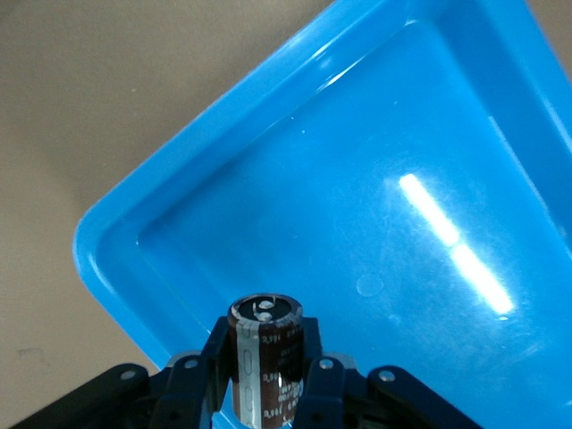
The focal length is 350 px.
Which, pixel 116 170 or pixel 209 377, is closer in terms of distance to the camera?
pixel 209 377

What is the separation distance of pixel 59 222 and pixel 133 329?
0.09 meters

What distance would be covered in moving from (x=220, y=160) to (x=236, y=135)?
0.02m

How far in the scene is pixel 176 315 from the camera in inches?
8.64

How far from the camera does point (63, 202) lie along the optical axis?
221mm

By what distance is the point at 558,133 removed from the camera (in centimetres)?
16.0

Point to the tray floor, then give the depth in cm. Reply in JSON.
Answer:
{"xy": [403, 178], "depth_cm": 19.7}

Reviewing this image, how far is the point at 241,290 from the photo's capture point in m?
0.22

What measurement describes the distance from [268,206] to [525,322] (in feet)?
0.57

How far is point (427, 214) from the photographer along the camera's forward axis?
7.90 inches

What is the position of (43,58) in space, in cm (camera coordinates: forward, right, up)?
(20.0, -14.3, 9.3)

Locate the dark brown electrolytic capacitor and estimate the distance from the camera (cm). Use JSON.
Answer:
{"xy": [265, 352], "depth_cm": 12.8}

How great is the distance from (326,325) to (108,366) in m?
0.16

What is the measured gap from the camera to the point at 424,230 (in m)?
0.20

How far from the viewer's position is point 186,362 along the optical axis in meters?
0.12

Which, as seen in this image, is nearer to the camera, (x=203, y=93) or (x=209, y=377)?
(x=209, y=377)

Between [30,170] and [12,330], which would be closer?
[30,170]

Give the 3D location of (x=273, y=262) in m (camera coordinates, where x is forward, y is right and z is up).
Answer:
(0.215, -0.010, -0.027)

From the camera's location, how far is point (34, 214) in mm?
225
